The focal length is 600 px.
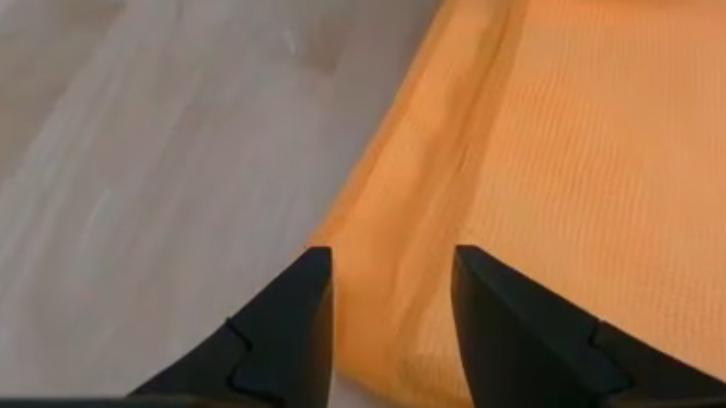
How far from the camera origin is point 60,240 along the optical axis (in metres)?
0.18

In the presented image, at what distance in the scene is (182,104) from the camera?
8.10 inches

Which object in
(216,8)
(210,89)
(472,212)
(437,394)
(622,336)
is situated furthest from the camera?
(216,8)

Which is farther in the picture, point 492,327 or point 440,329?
point 440,329

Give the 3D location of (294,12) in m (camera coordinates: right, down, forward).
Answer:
(-0.027, -0.076, 0.233)

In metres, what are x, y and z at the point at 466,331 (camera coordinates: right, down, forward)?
(0.017, 0.020, 0.098)

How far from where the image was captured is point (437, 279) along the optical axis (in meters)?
0.16

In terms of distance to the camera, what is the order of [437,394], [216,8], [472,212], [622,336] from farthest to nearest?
1. [216,8]
2. [472,212]
3. [437,394]
4. [622,336]

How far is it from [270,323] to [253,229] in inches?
4.18

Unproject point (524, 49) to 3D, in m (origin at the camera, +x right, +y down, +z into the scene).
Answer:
(0.054, -0.052, 0.200)

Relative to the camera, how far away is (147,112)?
204mm

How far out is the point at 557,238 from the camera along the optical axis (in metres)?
0.16

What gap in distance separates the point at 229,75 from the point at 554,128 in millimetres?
113

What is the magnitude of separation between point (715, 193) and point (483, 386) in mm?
115

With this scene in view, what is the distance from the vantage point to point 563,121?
0.18 meters

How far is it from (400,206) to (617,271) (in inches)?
2.38

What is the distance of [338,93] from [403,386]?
10.4 cm

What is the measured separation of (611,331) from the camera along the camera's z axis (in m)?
0.07

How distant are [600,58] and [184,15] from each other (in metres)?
0.15

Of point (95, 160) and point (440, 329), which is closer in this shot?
point (440, 329)

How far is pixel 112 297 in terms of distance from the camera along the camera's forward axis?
0.17m

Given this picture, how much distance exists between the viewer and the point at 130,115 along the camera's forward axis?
203 mm

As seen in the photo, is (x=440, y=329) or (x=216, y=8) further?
(x=216, y=8)
